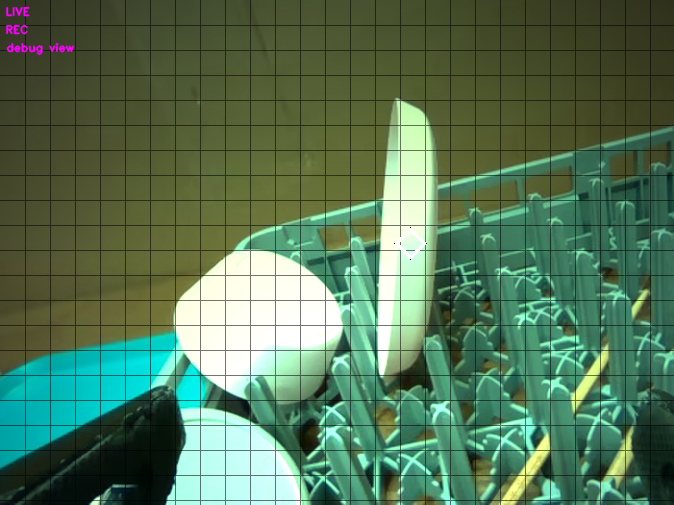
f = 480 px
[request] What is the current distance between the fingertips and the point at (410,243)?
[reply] Measured from the fingertips, the point at (410,243) is 150 mm away.
